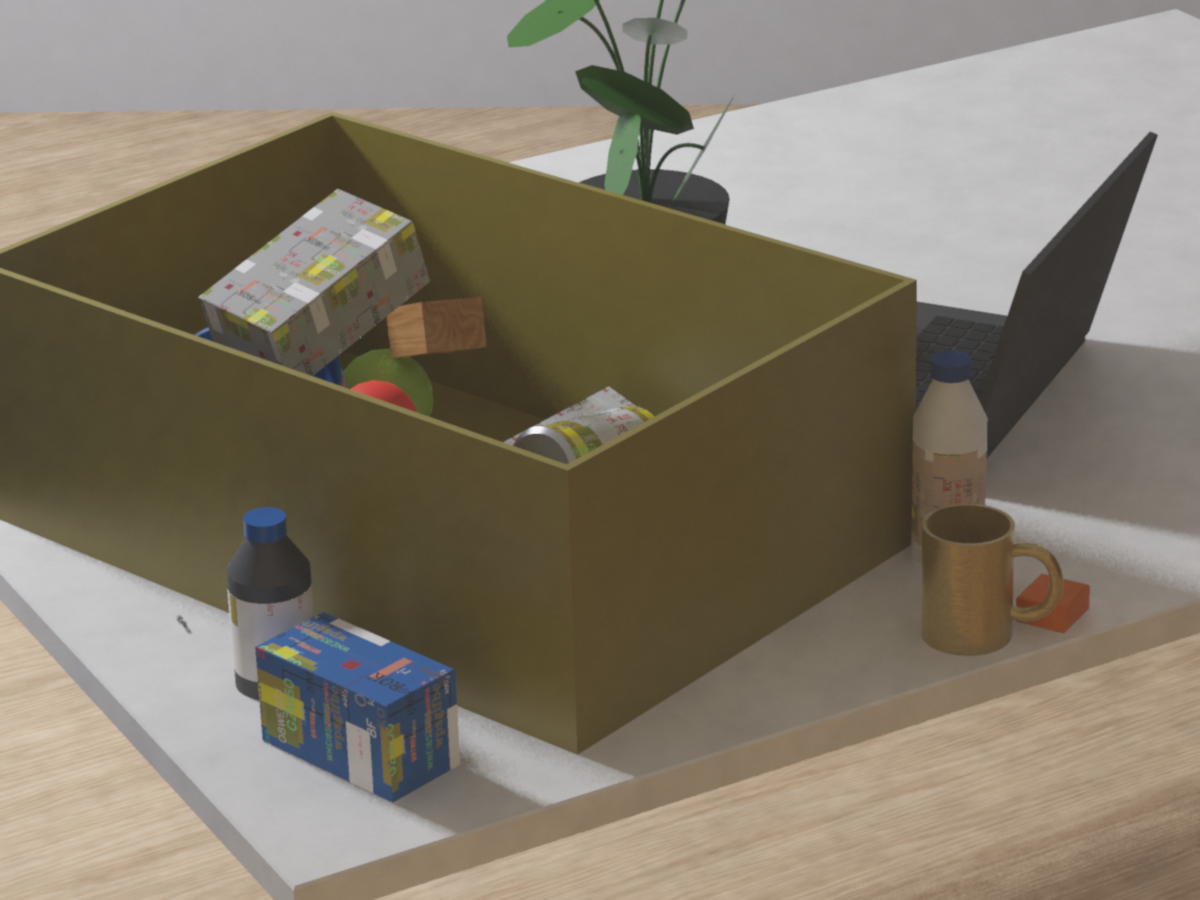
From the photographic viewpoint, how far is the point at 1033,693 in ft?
13.040

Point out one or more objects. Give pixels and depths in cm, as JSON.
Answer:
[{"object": "block", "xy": [436, 327], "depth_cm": 290.4}]

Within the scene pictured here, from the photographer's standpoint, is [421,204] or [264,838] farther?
[421,204]

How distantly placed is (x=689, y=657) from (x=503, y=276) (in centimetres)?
49.9

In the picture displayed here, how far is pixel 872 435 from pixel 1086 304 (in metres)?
0.413

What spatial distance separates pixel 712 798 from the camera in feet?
12.456

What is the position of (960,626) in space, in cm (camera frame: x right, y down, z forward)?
(26.0, 12.7, 265.0)

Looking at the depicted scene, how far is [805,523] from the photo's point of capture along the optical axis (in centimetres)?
269.5

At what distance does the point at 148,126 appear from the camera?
18.395 ft

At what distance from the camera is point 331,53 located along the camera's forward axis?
5.615 meters

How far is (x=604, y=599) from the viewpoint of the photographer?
2524 millimetres

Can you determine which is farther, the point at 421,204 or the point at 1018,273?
the point at 1018,273

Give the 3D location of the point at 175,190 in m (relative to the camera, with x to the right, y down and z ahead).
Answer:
(-0.341, -0.208, 2.949)

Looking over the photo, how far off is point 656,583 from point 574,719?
0.113 meters

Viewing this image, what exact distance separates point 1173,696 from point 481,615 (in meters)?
1.571

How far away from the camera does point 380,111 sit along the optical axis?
5.638 meters

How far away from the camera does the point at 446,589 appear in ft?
8.454
